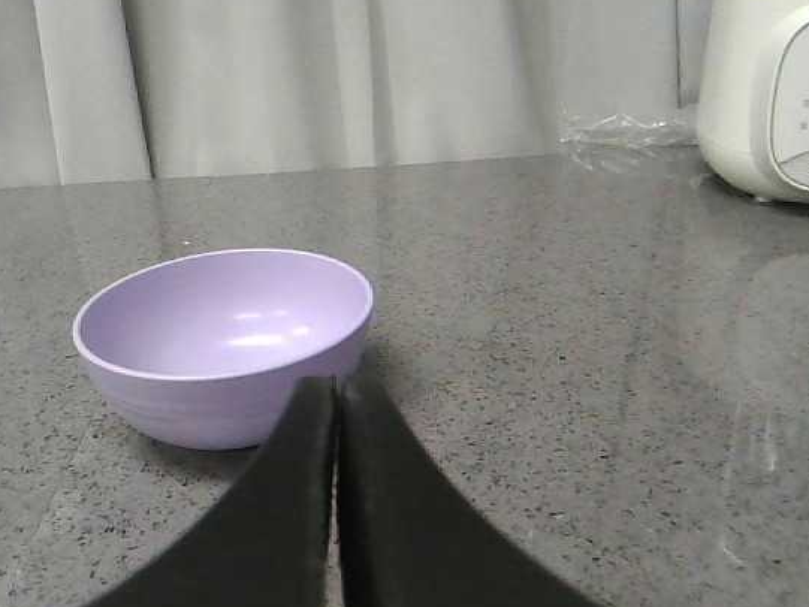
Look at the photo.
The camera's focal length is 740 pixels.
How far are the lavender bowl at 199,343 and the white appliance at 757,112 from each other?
0.443 m

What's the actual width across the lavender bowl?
0.113 m

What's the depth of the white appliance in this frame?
0.555 m

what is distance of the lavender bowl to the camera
0.383 m

